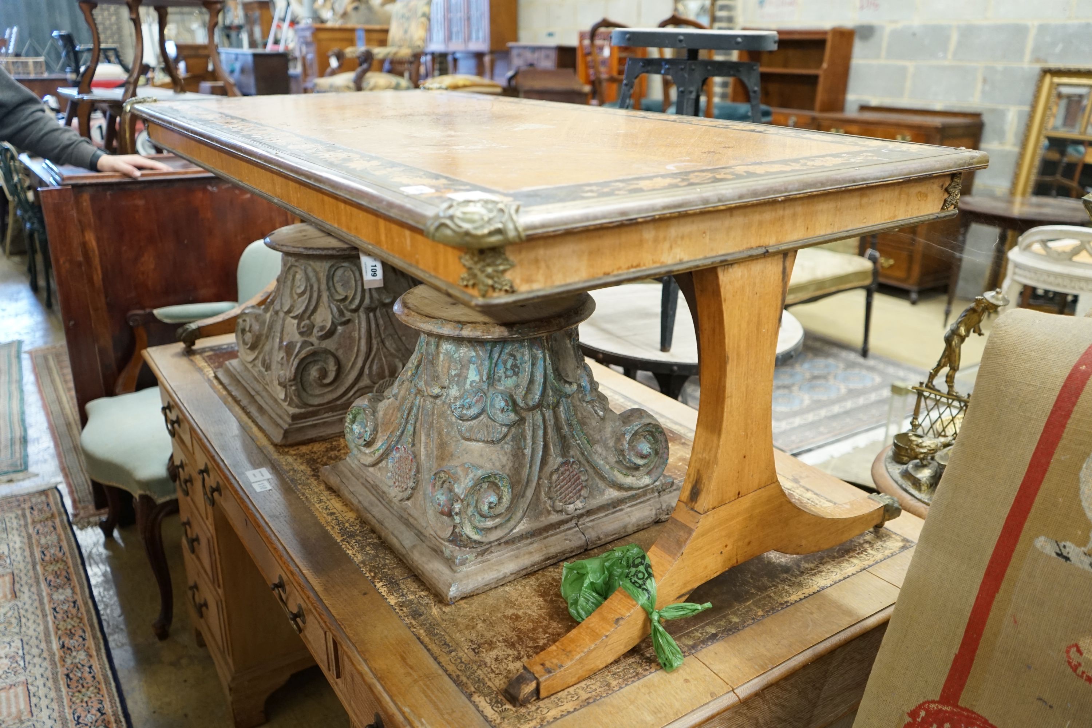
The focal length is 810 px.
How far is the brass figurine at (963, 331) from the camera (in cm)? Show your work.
Opposite edges: (988, 291), (933, 388)
Physical span ≈ 21.0 cm
Span in pixels = √((988 − 933)² + (388 − 291)²) = 112 px
Depth = focal length × physical span ÷ span in pixels = 810 × 21.0 ÷ 112 = 151.9 cm
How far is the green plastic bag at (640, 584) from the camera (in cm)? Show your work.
Opposite edges: (560, 588), (683, 657)
Physical span ≈ 16.4 cm
Span in pixels = √((683 − 560)² + (657 − 588)²) = 141 px
Depth = focal length × physical span ÷ span in pixels = 810 × 16.4 ÷ 141 = 94.2 cm
